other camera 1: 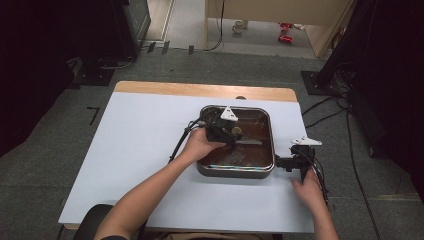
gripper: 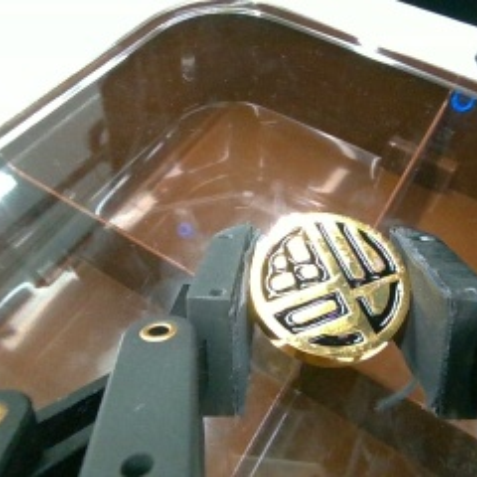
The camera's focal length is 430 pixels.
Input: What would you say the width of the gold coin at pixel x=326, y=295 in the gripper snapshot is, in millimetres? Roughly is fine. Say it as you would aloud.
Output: Thirty-four millimetres
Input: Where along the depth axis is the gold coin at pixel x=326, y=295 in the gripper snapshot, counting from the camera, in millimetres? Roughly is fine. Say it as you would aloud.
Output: Eighty-nine millimetres
